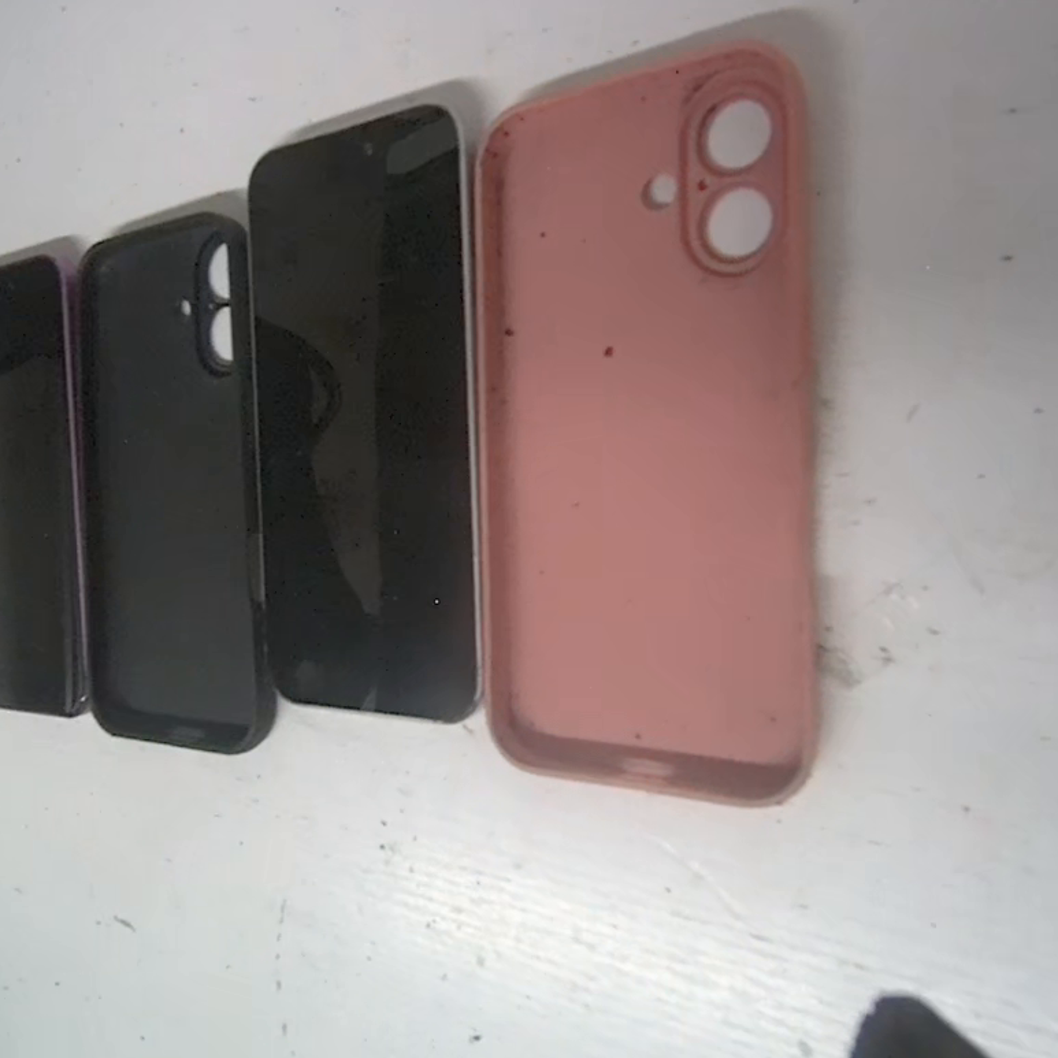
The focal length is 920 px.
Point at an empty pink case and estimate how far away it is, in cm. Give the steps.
Position in the image: (648, 429)
Opposite edges: (478, 427), (817, 422)
Apparent size = sqrt((817 - 478)**2 + (427 - 422)**2) = 339 px
True size ~ 7.8 cm
Distance from the camera = focal length * true size / apparent size = 920 * 7.8 / 339 = 21.2 cm
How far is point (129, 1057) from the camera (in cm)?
31.2
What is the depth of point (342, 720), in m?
0.26
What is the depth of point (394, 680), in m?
0.24
